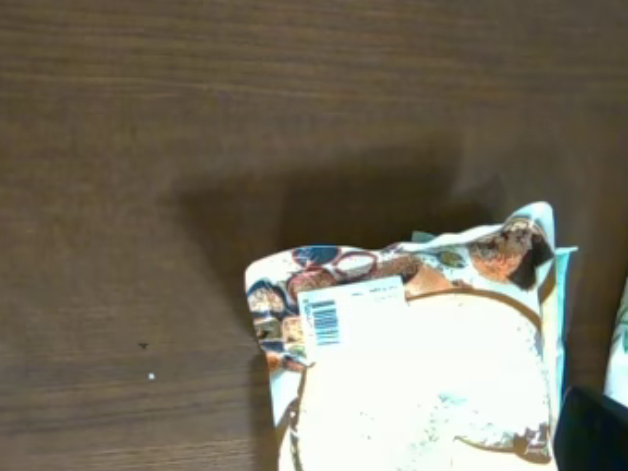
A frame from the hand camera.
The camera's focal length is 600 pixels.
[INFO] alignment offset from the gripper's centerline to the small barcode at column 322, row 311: right: 2.8 centimetres, down: 9.0 centimetres
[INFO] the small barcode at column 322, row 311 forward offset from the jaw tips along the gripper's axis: 16.0 centimetres
